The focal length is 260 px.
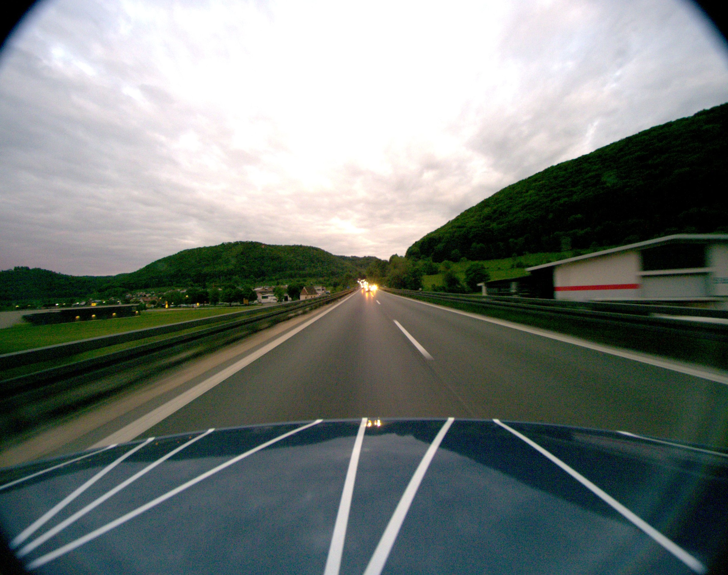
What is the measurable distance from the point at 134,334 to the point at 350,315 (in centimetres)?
4312

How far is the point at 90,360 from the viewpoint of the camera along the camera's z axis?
12.1ft

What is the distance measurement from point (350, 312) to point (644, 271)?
35.6 meters

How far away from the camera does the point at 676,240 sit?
27.8 meters

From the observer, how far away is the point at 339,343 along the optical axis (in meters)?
7.72

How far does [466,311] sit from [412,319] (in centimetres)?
429

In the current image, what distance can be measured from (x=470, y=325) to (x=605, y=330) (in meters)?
4.46

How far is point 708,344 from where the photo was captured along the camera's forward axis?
4.46 metres

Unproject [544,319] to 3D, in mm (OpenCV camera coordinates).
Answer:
(5967, 979, 8523)

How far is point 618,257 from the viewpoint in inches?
1210

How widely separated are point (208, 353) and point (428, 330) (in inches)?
281

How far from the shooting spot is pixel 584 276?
32.8m

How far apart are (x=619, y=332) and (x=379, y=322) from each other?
8.12 m

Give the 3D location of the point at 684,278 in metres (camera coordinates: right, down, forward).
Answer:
(34.73, -1.27, 27.87)

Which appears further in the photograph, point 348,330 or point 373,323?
point 373,323

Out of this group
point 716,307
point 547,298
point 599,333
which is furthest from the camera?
point 547,298

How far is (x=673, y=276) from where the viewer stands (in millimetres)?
28369

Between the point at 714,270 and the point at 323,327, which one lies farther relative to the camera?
the point at 714,270

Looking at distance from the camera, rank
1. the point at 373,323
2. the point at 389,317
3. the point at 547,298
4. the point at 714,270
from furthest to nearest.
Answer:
the point at 547,298 > the point at 714,270 > the point at 389,317 > the point at 373,323

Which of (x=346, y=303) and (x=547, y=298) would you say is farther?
(x=547, y=298)

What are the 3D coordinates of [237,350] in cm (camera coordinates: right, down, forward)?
(-373, 176, 744)

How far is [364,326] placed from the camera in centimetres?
1105

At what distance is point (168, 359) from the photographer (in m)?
4.81
